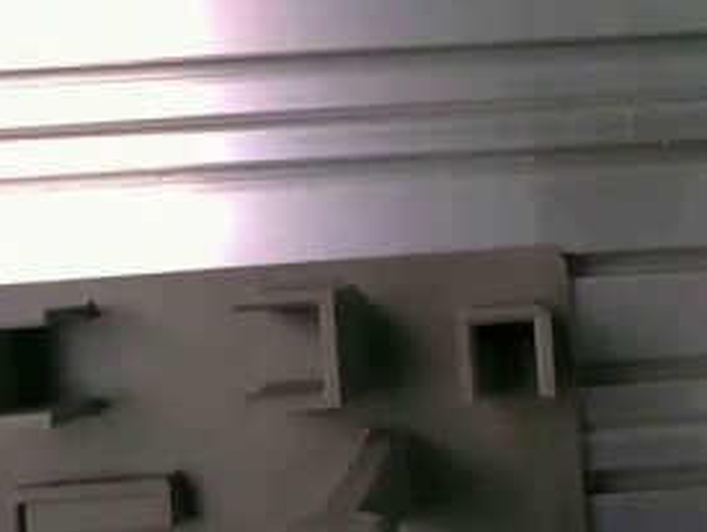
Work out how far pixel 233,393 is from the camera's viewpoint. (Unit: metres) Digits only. 0.377
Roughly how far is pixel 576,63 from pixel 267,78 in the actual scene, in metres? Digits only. 0.114
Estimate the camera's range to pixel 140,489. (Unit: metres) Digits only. 0.371
